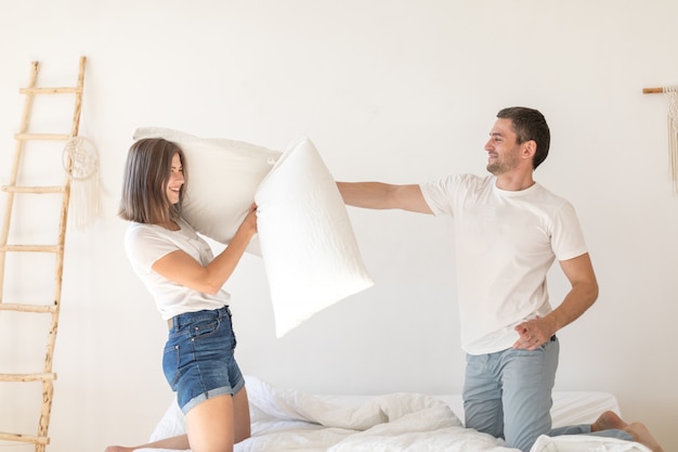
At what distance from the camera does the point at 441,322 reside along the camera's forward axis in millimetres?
3787

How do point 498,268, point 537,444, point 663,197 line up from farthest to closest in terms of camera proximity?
point 663,197
point 498,268
point 537,444

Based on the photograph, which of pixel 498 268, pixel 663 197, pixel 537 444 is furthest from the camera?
pixel 663 197

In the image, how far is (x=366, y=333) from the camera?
12.6 feet

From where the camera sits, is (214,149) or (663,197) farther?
(663,197)

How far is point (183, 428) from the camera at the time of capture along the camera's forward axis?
10.2ft

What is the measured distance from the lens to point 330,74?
3.80m

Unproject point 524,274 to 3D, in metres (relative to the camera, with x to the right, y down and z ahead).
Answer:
(0.67, 0.18, 2.82)

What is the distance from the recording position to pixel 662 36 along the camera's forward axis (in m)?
3.54

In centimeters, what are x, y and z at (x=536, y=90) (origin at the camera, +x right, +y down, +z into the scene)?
(93, -63, 364)

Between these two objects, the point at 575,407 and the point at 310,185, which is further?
the point at 575,407

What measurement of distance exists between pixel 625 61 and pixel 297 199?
73.6 inches

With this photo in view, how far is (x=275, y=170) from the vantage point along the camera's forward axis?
2.76 meters

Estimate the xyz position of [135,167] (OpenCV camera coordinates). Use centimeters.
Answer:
(-68, -20, 261)

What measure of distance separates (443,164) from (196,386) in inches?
67.4

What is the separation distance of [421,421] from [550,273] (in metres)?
1.20

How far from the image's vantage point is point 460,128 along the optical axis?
146 inches

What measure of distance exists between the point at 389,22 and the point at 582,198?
1.24m

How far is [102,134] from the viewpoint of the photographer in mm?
4004

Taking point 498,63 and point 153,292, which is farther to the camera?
point 498,63

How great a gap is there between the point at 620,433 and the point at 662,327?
1.07 meters

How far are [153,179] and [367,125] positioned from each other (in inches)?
56.4

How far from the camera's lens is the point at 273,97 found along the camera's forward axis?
12.7 ft
